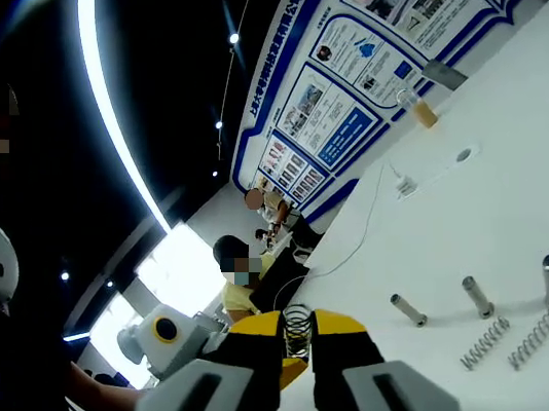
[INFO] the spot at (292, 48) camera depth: 6.5 ft
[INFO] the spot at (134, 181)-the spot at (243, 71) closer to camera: The spot at (134, 181)
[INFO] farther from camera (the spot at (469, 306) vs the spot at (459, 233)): The spot at (459, 233)
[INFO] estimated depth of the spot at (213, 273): 14.4 ft
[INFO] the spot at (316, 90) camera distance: 7.3 ft
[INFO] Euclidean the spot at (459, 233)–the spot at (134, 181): 9.4 ft
